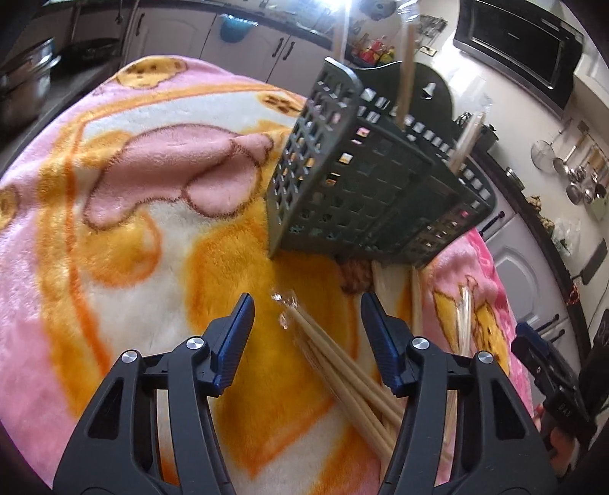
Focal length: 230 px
Kindly provide the distance between the blanket @ (114,236) and pixel (365,87).
(a) 328mm
(b) 550mm
(c) 195mm
(d) 923mm
(c) 195mm
Kindly provide the distance between pixel (271,390) and pixel (106,221).
(a) 88mm
(b) 145mm
(c) 237mm
(b) 145mm
Kindly provide the distance between pixel (309,139) and pixel (372,297).
(a) 47mm
(b) 93mm
(c) 367mm
(d) 185mm
(b) 93mm
